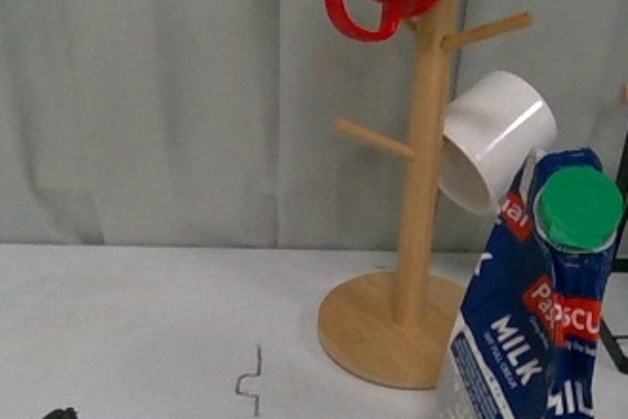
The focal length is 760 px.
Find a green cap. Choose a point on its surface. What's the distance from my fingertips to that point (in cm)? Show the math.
Where the fingertips would meet: pixel (377, 417), depth ≈ 10.2 cm
Green cap: pixel (579, 208), depth ≈ 28.1 cm
Ahead = object depth - fingertip depth = 28.1 - 10.2 = 17.9 cm
Right of the fingertips ≈ 9.1 cm
Down from the fingertips ≈ -4.0 cm
Straight-line distance = sqrt(ahead^2 + right^2 + down^2) = sqrt(17.9^2 + 9.1^2 + (-4.0)^2) = 20.5 cm
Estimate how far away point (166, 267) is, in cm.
62.3
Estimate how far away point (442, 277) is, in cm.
61.4
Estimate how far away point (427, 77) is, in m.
0.437
